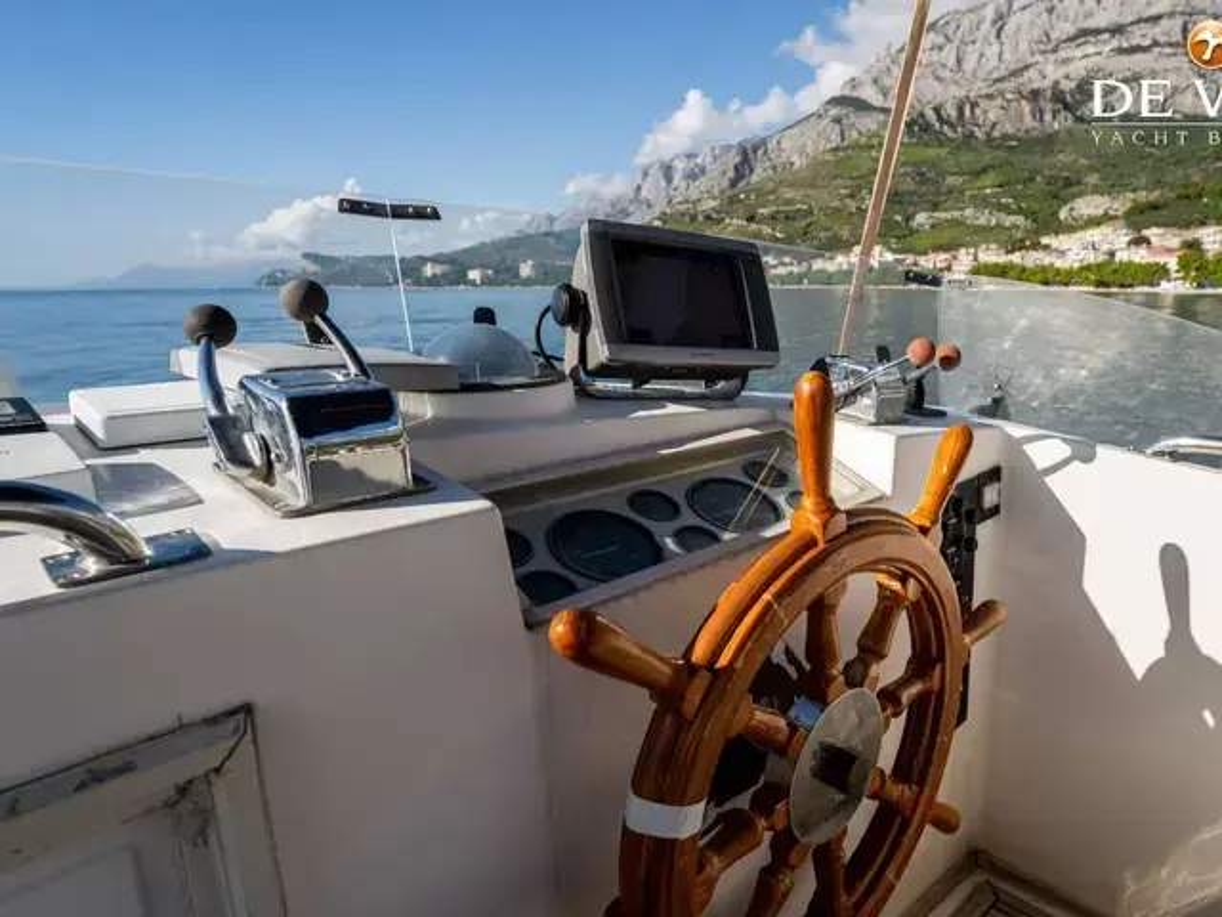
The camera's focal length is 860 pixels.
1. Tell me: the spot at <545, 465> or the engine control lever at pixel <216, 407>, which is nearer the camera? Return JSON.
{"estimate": "engine control lever at pixel <216, 407>"}
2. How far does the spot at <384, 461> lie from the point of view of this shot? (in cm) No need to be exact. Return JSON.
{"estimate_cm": 86}
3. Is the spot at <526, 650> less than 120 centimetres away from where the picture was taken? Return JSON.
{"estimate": true}
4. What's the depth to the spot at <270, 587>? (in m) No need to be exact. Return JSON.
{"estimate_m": 0.72}
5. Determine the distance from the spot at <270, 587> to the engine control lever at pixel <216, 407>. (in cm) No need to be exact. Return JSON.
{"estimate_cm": 26}
